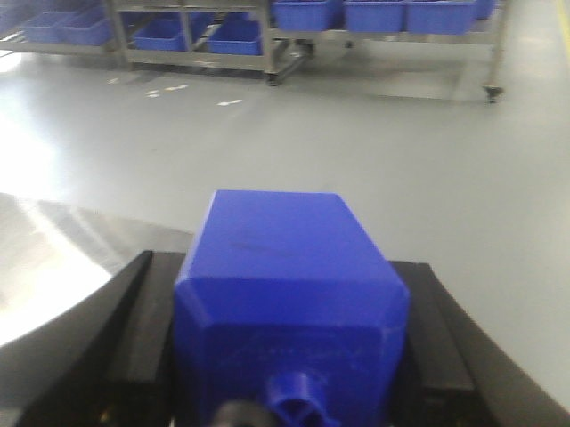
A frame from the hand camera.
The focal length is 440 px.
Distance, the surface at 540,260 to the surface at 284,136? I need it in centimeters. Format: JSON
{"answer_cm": 131.3}

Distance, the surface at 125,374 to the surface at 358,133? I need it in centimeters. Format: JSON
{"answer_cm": 227.9}

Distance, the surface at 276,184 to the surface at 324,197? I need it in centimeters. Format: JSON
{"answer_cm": 186.8}

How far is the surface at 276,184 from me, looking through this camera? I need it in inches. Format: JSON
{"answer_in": 78.8}

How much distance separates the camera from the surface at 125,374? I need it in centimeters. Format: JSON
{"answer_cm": 7.7}

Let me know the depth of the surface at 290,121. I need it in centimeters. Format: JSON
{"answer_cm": 248.8}

